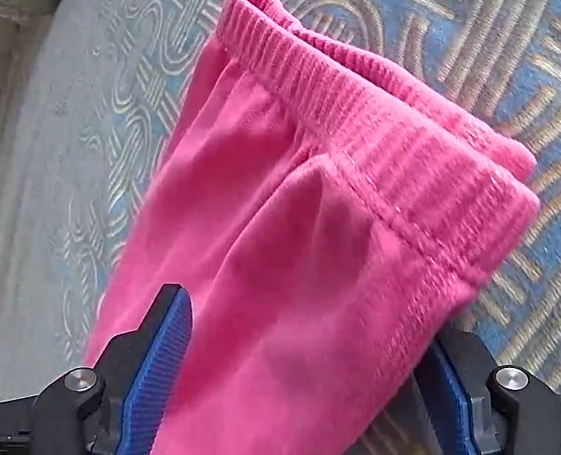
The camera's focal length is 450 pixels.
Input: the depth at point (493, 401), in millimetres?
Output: about 70 mm
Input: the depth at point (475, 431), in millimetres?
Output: about 65 mm
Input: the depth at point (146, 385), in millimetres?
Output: about 82 mm
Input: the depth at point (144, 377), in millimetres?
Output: about 82 mm
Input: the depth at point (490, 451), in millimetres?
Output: about 61 mm
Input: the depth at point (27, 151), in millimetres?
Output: about 489 mm
